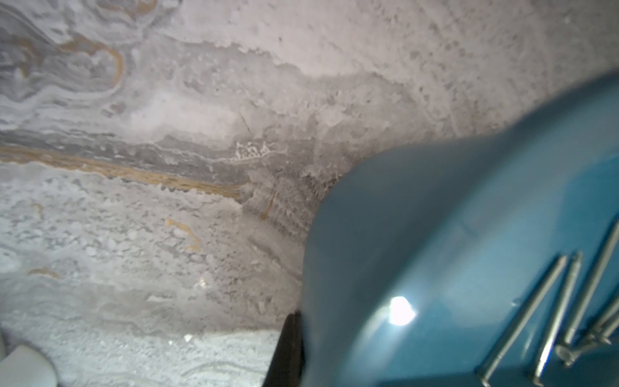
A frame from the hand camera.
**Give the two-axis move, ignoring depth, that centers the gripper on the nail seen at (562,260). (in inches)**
Right: 4.9 inches; up: 0.6 inches

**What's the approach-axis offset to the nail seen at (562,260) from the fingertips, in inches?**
About 0.7 inches

